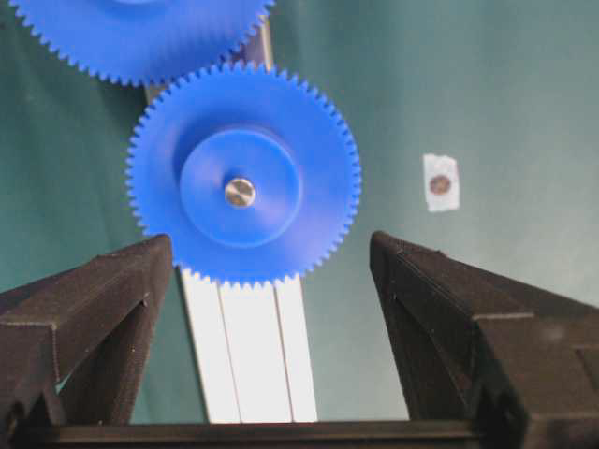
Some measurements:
From the viewpoint of this photo, the spot at (128, 231) is 14 inches away.
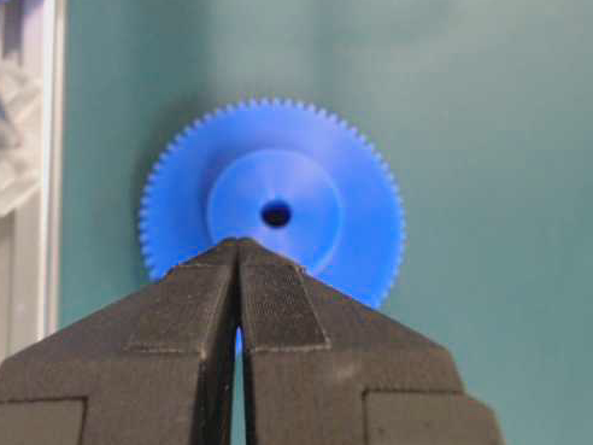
From the viewpoint of this photo, the spot at (152, 106) is 13 inches away.
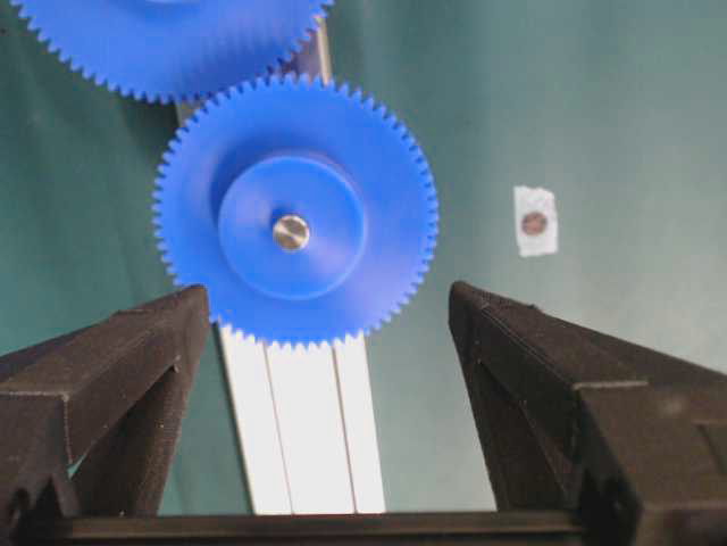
From the viewpoint of this photo, the spot at (428, 56) is 12 inches away.
